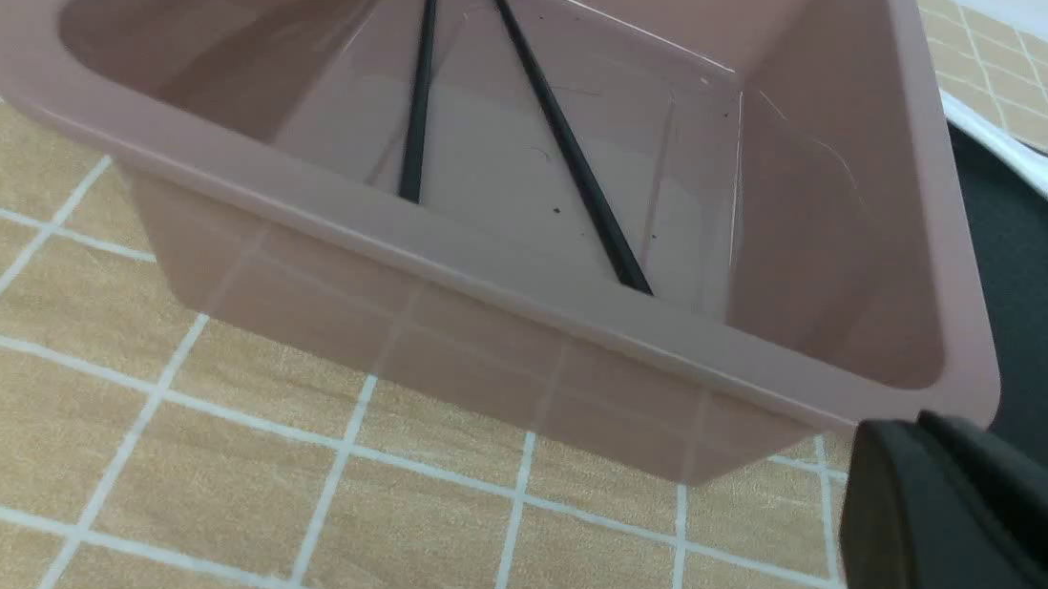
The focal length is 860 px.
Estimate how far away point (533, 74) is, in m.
0.377
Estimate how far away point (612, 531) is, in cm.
24.5
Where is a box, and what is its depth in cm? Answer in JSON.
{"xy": [576, 297], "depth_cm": 16.9}
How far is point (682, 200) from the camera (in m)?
0.356
